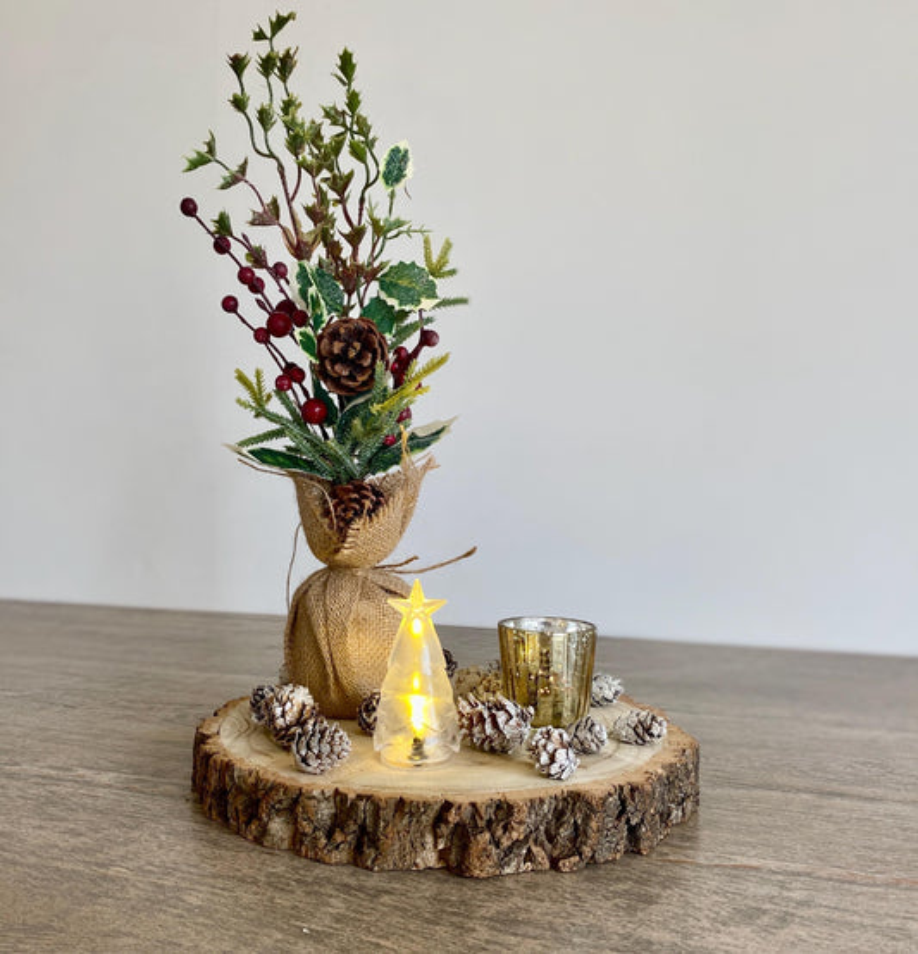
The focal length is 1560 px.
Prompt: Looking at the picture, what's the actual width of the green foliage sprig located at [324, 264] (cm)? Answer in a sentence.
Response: Width-wise, the green foliage sprig located at [324, 264] comes in at 14.8 centimetres.

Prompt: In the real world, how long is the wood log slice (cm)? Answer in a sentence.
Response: A ruler laid along the wood log slice would read about 27.7 centimetres.

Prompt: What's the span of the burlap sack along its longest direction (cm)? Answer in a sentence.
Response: At its longest, the burlap sack measures roughly 17.0 centimetres.

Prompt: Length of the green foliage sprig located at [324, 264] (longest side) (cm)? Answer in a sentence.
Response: In the real world, the longest dimension of the green foliage sprig located at [324, 264] is about 29.7 centimetres.

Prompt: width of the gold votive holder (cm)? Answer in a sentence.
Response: Edge to edge, the gold votive holder spans 5.9 centimetres.

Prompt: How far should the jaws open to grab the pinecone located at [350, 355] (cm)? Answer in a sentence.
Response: The real-world width of the pinecone located at [350, 355] is close to 4.4 centimetres.

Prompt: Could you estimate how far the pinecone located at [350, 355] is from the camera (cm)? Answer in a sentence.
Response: In camera coordinates, the pinecone located at [350, 355] has a depth of 94.5 centimetres.

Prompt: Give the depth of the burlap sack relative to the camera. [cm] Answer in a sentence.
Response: The estimated depth of the burlap sack from the camera is 98.8 centimetres.

